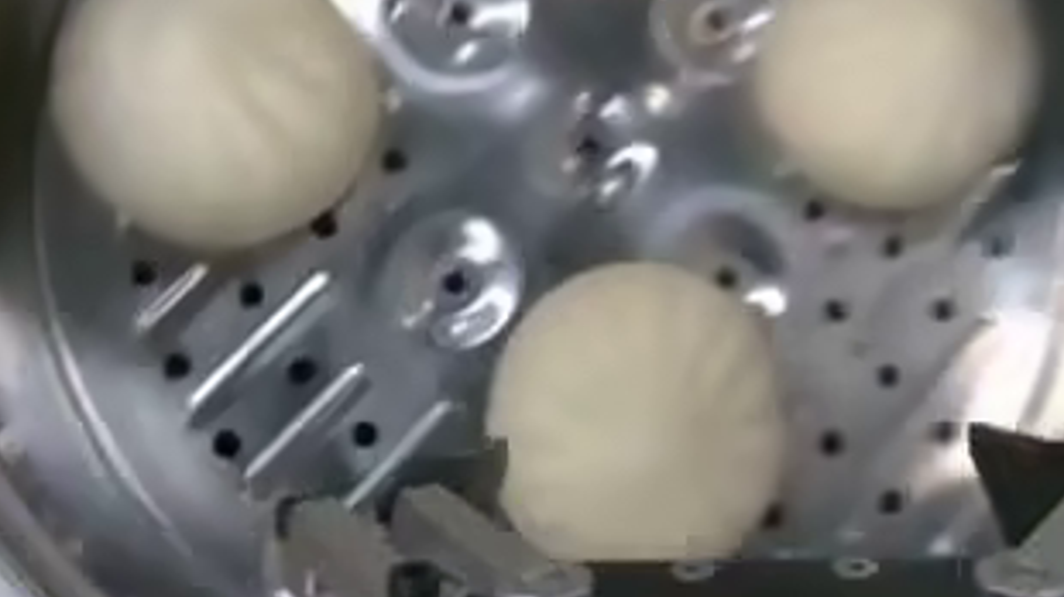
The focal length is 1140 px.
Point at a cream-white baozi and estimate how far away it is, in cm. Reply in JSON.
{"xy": [217, 80], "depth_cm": 25.4}
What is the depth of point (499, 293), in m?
0.297
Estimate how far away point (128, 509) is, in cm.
26.5
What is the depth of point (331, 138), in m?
0.272
